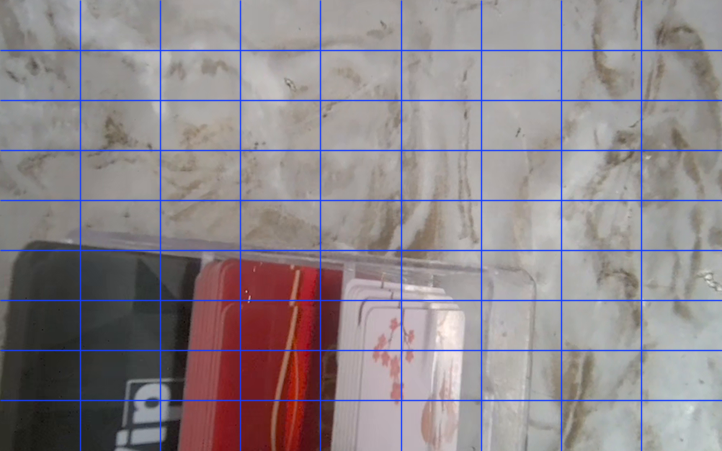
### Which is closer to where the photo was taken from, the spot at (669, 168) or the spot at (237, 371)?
The spot at (237, 371)

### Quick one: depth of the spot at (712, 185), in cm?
15.0 cm

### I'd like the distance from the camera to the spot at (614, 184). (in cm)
15.5 cm

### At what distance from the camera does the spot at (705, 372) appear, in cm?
14.4 cm

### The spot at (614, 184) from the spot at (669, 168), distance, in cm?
1.6 cm

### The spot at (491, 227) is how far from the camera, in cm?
15.9 cm

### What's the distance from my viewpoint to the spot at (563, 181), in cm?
15.7 cm

